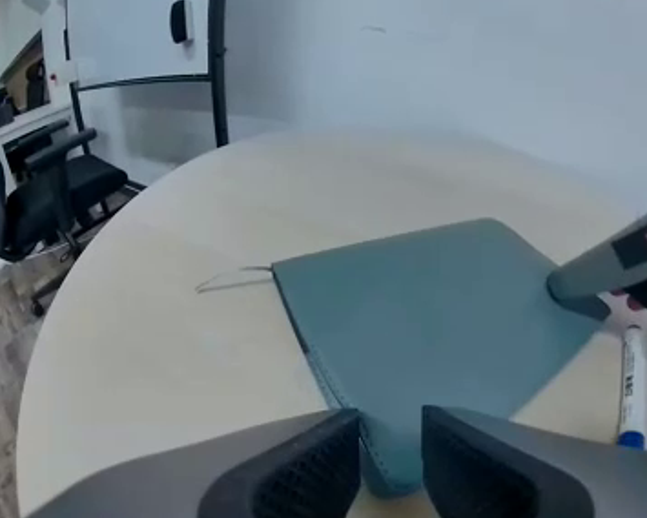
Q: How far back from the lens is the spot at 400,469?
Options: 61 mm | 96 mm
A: 96 mm
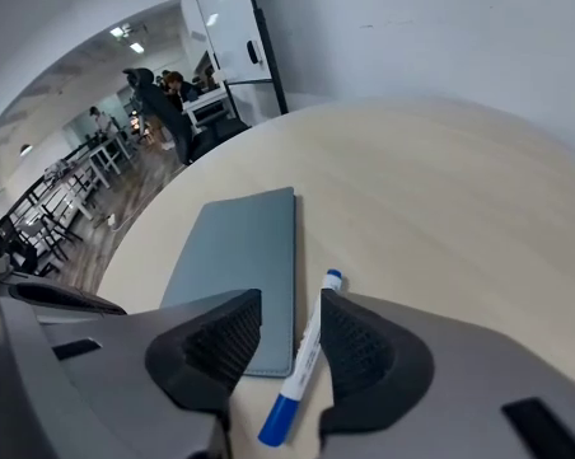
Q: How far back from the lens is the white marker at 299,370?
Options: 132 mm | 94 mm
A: 132 mm
